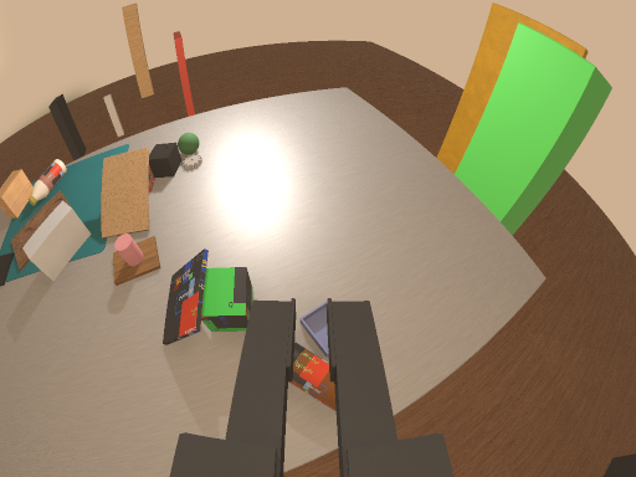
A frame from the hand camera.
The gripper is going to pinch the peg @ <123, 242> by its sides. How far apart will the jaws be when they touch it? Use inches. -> 1.4
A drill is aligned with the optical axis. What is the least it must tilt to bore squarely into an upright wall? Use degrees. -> 53
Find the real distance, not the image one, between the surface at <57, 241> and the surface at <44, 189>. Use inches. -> 12.4
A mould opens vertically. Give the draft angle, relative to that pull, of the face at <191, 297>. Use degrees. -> 48
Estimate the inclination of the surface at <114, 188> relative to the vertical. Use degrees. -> 59
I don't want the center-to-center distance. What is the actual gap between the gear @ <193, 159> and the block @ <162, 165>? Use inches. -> 0.5
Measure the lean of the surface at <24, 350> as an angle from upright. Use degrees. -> 90
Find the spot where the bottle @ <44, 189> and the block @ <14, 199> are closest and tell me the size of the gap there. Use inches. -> 2.6
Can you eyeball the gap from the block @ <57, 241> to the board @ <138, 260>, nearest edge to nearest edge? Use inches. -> 4.3
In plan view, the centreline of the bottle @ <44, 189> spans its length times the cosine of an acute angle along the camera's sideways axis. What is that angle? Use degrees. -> 82
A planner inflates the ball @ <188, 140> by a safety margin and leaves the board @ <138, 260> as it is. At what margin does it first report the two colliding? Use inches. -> 9.8
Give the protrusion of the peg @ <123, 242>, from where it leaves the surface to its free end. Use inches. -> 2.0
